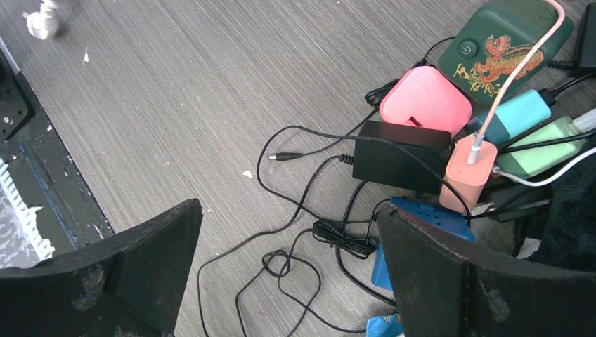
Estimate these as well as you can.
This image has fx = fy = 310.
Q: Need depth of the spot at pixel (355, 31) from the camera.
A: 29.6 cm.
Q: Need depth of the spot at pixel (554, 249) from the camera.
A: 19.0 cm.
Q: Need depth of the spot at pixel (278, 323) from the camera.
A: 31.6 cm.
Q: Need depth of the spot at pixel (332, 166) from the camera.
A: 30.2 cm.
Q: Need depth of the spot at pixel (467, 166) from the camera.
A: 21.1 cm.
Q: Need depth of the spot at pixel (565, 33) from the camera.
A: 20.0 cm.
